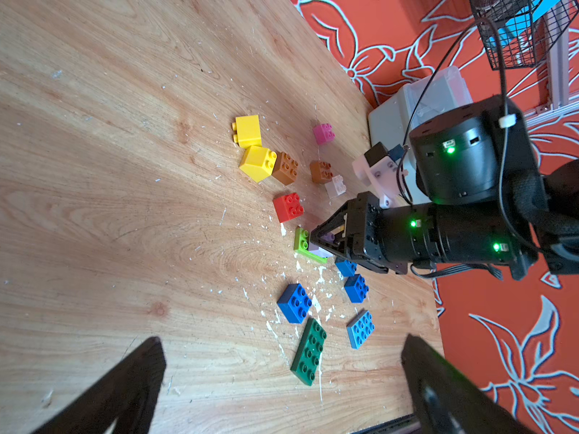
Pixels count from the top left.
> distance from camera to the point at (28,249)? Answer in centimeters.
15.6 centimeters.
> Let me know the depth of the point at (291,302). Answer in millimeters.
299 millimeters.
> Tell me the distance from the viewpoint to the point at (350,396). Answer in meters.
0.360 meters.
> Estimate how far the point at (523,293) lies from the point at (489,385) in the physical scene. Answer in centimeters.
23.4 centimeters.
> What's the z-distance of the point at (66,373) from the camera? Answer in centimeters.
15.8 centimeters.
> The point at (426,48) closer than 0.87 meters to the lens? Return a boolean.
True
